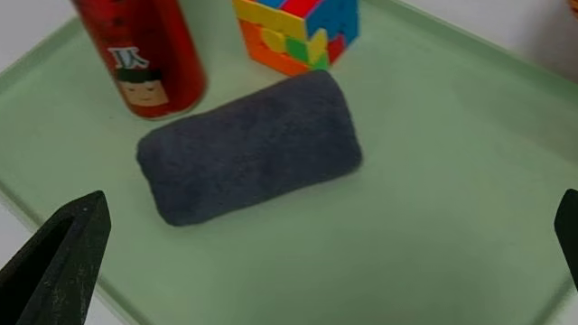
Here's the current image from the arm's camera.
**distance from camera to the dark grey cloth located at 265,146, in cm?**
31.0

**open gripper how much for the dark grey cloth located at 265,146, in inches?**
2.2

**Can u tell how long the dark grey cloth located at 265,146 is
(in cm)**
11.2

